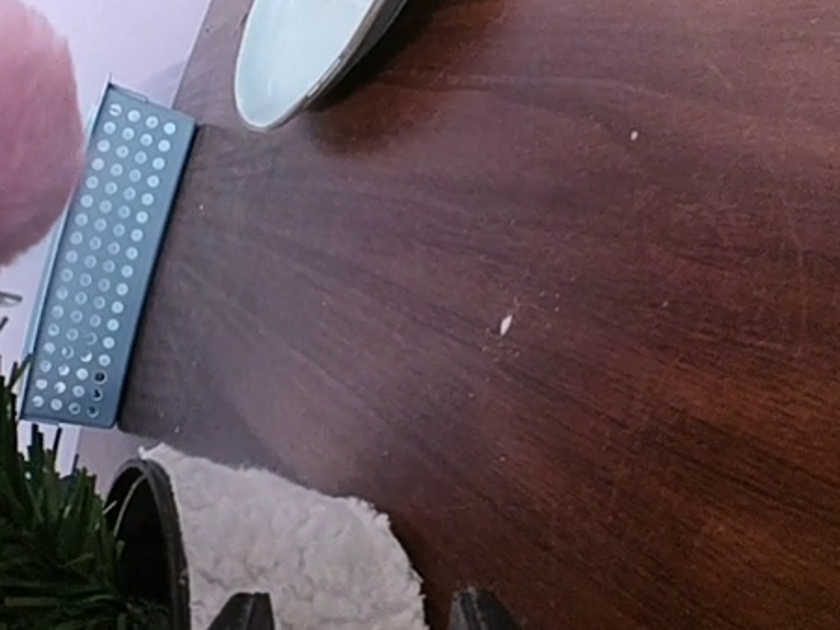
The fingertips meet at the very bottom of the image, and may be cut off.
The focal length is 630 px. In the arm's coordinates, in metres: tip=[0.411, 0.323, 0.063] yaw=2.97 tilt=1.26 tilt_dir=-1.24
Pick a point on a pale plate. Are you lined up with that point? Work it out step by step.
Pale plate: pixel (313, 23)
Going straight down, the gripper lands at: (548, 615)
Offset right in the image ≈ -0.069 m
Offset up in the image ≈ 0.266 m
Image right, in the arm's axes = (cos(yaw), sin(yaw)) = (cos(2.97), sin(2.97)) = (-0.985, 0.171)
Image up, in the arm's axes = (-sin(yaw), cos(yaw)) = (-0.171, -0.985)
Move = offset right × image right + offset up × image up = -0.069 × (-0.985, 0.171) + 0.266 × (-0.171, -0.985) = (0.022, -0.274) m
Goal = tip + move = (0.411, 0.323) + (0.022, -0.274) = (0.433, 0.049) m
Distance to move = √(0.022² + (-0.274)²) = 0.275 m
Lined up (within 0.02 m)? 0.275 ≥ 0.02, so no
